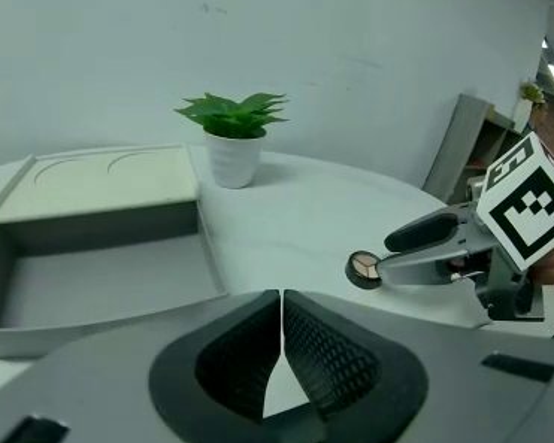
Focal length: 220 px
> distance from camera to the point at [359, 239]?
[A] 33.8 centimeters [B] 49.7 centimeters
[A]
> how far away is the point at [166, 152] from the camera in this shot
[A] 65.7 centimeters [B] 143.4 centimeters [C] 30.1 centimeters
[C]
> What's the camera depth reading for the point at [465, 69]?
[A] 58.2 centimeters [B] 83.2 centimeters
[A]
> What's farther from the viewpoint: the point at [383, 222] or the point at [157, 214]?
[A] the point at [157, 214] [B] the point at [383, 222]
[B]
> how far the point at [166, 152] from the point at [465, 69]
[A] 104.1 centimeters [B] 73.0 centimeters
[A]
> what depth is the point at [323, 203] at
[A] 39.5 centimeters [B] 26.4 centimeters [C] 17.6 centimeters
[A]
